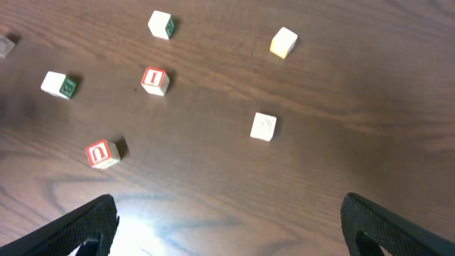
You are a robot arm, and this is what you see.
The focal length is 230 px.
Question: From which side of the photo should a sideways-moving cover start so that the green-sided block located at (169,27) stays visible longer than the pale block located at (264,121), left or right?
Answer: right

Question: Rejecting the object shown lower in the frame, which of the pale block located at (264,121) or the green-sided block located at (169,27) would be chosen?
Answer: the green-sided block

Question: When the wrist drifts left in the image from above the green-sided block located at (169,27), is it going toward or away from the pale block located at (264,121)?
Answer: away from

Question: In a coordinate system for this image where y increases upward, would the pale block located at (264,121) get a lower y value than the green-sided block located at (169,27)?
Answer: yes

